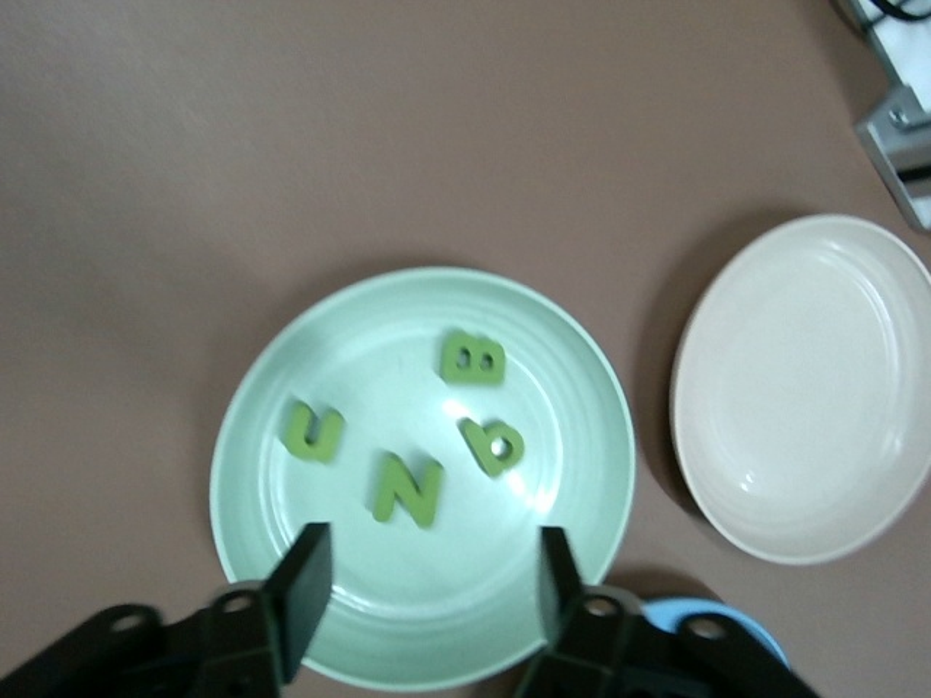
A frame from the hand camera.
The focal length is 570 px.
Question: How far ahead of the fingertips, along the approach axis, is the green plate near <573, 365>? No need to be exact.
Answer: Estimated 12cm.

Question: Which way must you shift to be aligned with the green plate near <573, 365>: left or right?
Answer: Should be right.

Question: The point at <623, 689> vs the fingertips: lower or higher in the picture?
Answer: In the picture, the point at <623, 689> appears lower than the fingertips.

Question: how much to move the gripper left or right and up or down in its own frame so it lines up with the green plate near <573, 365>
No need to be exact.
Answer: Go 6cm to the right and 5cm up.

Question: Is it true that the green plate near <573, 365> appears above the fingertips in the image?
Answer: Yes.

